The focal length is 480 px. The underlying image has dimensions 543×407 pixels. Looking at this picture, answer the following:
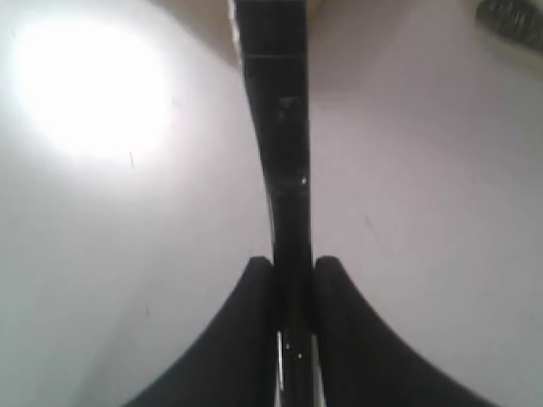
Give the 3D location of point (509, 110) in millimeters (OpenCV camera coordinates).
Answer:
(152, -60, 305)

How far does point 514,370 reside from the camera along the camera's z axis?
0.246m

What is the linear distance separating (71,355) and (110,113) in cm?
28.3

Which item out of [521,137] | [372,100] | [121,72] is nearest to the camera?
[521,137]

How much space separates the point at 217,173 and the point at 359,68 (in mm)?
154

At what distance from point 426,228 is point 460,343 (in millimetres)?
72

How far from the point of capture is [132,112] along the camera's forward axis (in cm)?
55.7

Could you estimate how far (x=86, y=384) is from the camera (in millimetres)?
417

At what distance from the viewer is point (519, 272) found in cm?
26.4

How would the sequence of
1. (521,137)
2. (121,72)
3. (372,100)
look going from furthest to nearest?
1. (121,72)
2. (372,100)
3. (521,137)

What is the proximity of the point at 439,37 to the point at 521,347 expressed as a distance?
0.744 feet

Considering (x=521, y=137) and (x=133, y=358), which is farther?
(x=133, y=358)

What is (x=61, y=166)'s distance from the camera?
58.7 centimetres

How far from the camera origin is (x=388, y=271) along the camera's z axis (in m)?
0.302

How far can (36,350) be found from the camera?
457mm

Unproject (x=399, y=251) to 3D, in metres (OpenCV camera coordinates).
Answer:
(0.081, 0.031, 0.304)

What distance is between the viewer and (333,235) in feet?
1.097

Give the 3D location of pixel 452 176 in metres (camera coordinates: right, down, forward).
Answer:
(0.117, -0.017, 0.307)

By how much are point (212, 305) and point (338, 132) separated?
0.167m

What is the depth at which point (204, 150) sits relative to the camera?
1.513ft

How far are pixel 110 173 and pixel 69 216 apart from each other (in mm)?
62

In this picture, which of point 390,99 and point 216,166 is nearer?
point 390,99

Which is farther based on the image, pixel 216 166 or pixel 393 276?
pixel 216 166
